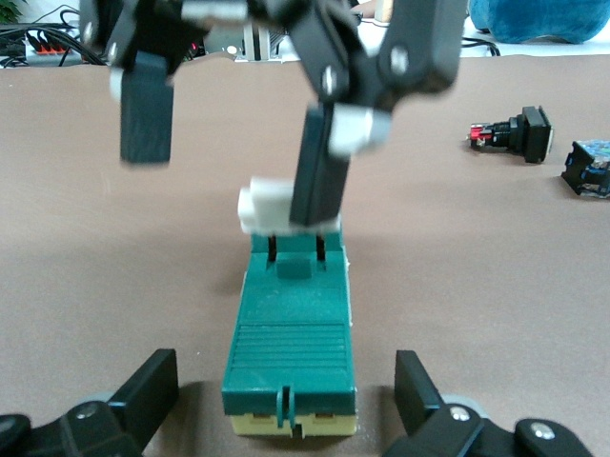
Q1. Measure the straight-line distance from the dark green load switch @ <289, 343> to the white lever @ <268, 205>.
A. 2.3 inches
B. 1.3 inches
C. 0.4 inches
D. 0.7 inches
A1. A.

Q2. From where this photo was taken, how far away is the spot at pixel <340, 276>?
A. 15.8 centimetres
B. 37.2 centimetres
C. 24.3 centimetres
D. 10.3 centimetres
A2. A.

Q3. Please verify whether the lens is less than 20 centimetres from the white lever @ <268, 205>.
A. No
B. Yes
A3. B.

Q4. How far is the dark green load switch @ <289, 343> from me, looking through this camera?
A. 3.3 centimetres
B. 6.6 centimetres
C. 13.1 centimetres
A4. C.

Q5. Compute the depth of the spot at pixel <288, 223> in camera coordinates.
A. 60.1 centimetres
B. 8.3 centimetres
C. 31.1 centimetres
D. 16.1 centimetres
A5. D.

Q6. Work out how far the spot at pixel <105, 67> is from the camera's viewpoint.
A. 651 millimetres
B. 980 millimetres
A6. A.

